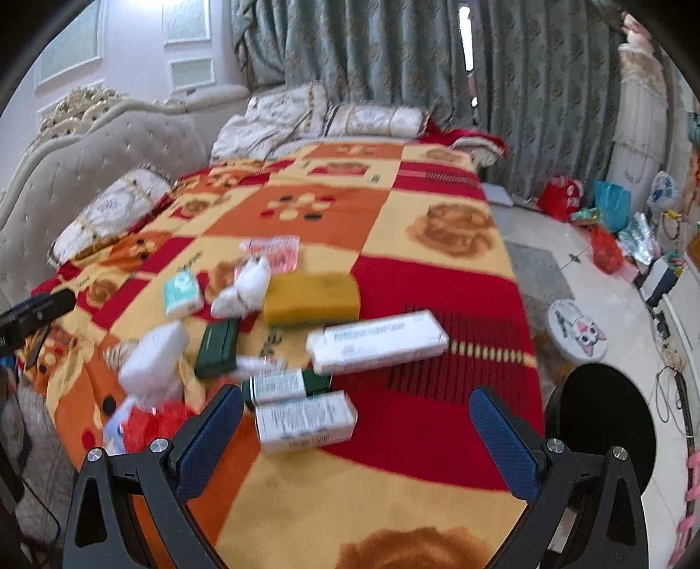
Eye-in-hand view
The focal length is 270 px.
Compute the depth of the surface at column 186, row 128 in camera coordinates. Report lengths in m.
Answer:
1.108 meters, roughly.
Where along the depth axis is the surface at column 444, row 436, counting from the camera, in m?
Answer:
0.198 meters or so.
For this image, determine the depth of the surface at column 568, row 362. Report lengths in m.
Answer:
Close to 0.661 meters.
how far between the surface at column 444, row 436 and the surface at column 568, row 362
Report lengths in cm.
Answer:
Straight line: 78.3 centimeters.
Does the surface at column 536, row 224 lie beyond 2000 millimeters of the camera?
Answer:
No
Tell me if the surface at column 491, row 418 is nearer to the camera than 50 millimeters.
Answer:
No
